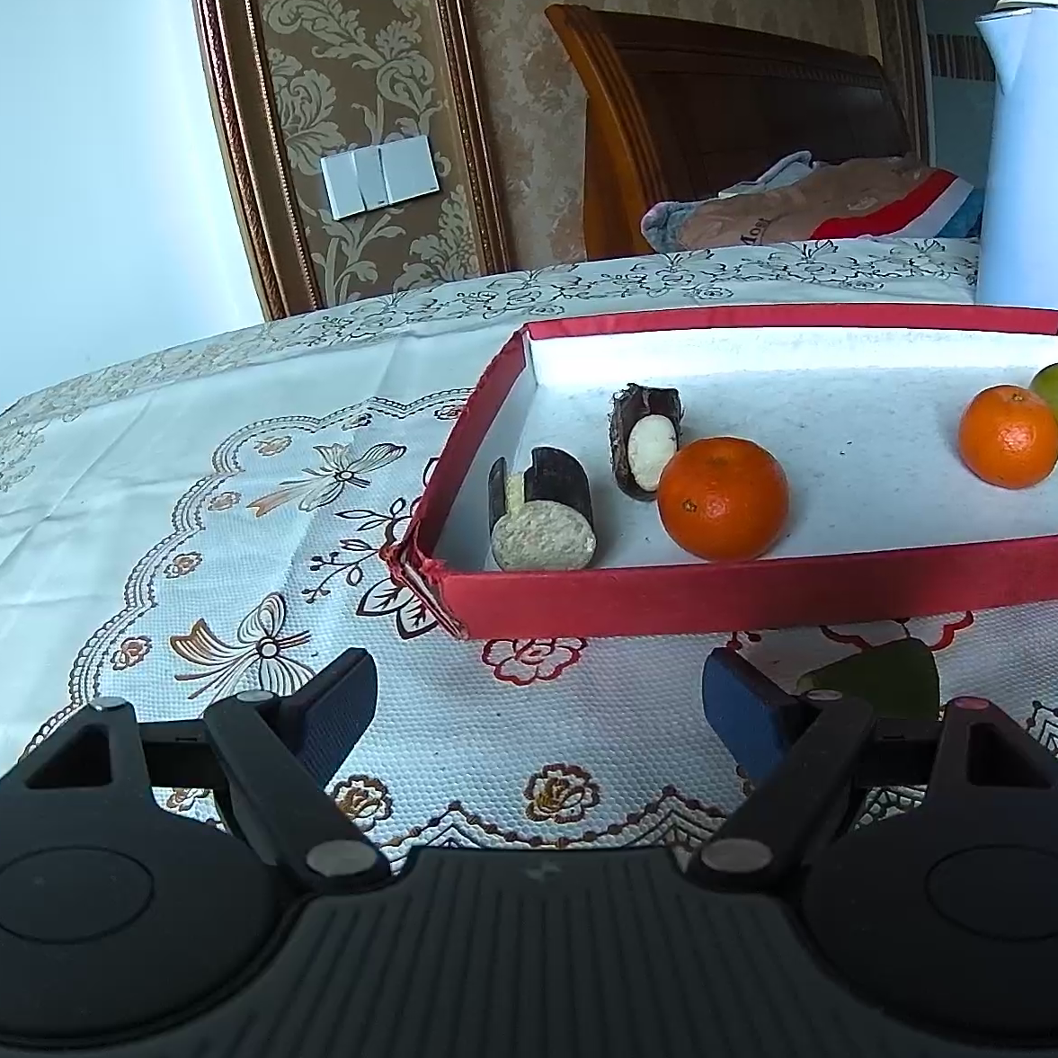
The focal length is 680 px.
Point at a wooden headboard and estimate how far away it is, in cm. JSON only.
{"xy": [694, 109], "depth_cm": 116.3}
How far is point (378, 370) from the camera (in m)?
0.411
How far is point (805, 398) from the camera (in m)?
0.298
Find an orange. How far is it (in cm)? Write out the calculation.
Location: (724, 490)
Endpoints: (657, 498), (788, 498)
Apparent span = 788 - 657 = 131 px
Actual span ~ 4.2 cm
Depth = focal length * actual span / apparent span = 680 * 4.2 / 131 = 21.8 cm
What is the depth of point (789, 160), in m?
1.382
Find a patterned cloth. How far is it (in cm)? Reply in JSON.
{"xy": [170, 530], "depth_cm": 28.5}
